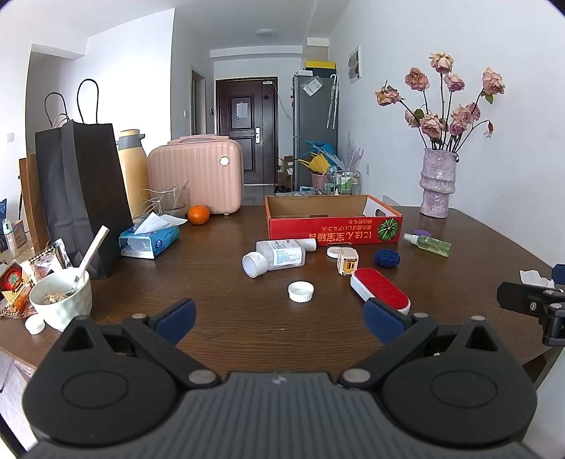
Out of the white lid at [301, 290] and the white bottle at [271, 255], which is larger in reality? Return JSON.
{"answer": "white bottle"}

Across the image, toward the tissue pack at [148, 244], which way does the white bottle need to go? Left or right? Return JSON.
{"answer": "left"}

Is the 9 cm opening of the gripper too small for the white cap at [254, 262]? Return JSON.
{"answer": false}

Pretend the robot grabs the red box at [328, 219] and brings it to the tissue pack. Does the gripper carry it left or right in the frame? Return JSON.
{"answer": "left"}

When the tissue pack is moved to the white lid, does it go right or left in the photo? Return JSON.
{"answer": "right"}

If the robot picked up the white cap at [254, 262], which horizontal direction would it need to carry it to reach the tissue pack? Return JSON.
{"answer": "left"}

